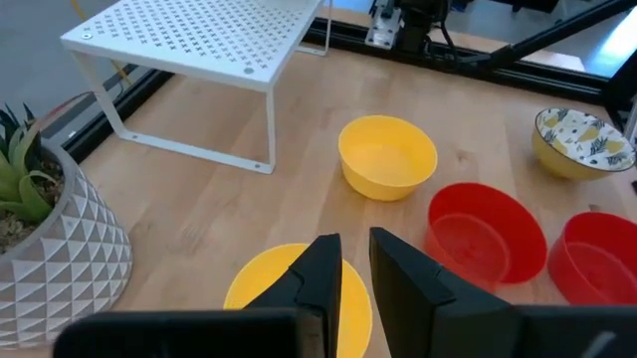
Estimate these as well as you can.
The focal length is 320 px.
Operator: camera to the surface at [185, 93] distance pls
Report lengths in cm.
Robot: Its depth is about 48.8 cm.
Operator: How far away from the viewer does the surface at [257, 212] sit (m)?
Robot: It's about 0.365 m away.
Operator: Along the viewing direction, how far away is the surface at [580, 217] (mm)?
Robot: The depth is 347 mm.
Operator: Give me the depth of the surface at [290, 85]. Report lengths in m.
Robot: Roughly 0.526 m from the viewpoint.
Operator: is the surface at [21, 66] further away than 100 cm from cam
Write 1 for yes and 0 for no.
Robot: 1
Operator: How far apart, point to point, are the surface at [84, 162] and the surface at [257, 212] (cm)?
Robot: roughly 22.5 cm
